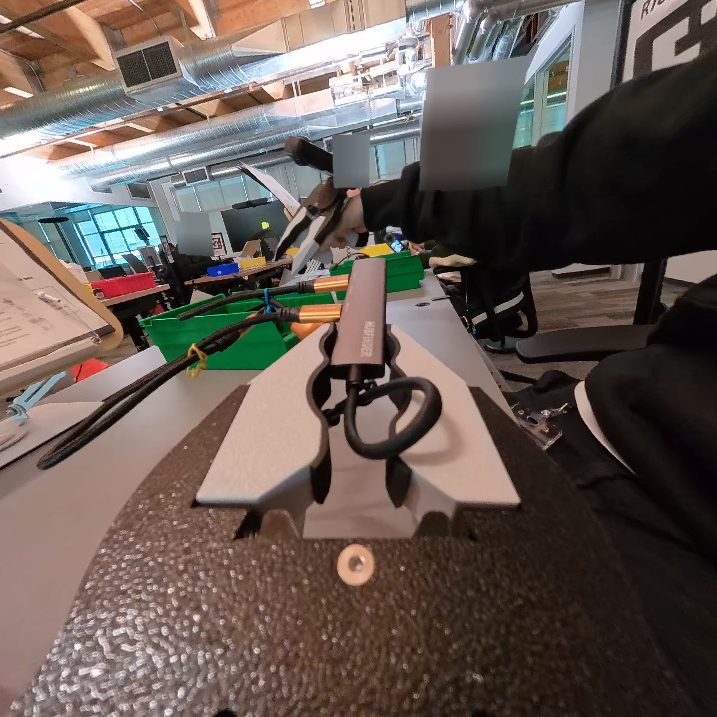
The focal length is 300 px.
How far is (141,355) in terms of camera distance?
2.351 feet

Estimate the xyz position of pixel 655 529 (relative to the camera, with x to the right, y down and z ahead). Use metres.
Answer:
(0.227, 0.130, 0.229)

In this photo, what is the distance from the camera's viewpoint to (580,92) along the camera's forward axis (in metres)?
3.020

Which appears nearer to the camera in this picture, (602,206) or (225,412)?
(225,412)

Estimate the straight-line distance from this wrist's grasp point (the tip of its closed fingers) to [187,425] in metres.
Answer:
0.323

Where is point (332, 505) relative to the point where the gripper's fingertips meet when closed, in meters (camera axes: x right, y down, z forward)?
(-0.020, 0.126, 0.075)

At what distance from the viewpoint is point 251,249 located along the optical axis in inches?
144.59

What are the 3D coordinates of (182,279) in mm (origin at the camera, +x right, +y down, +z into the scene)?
(-2111, -953, 3613)

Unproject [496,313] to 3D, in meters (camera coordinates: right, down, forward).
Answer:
(0.552, -0.178, 1.201)

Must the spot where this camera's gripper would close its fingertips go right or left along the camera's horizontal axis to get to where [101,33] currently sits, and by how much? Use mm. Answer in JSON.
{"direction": "left", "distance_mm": 2835}

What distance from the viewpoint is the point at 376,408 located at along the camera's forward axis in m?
0.340

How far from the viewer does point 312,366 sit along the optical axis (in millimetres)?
104

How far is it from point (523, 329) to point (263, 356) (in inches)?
50.50

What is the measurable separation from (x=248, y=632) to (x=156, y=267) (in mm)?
5651

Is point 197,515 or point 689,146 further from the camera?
point 689,146

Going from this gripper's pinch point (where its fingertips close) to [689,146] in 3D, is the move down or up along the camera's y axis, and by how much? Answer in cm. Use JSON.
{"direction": "up", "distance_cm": 16.7}

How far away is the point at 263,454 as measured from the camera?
0.241 feet

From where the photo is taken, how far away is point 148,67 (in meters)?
2.991

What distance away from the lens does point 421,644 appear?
0.137ft

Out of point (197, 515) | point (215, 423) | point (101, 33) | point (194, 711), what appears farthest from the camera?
point (101, 33)

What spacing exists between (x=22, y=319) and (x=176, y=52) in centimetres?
415.4

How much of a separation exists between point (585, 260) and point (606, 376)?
0.510 feet

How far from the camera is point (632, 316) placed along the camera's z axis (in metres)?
2.255

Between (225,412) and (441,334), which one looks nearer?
(225,412)

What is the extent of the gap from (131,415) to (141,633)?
1.584ft

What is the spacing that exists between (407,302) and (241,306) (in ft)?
1.321

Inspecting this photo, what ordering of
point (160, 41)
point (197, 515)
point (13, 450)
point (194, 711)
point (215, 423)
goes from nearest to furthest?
point (194, 711)
point (197, 515)
point (215, 423)
point (13, 450)
point (160, 41)
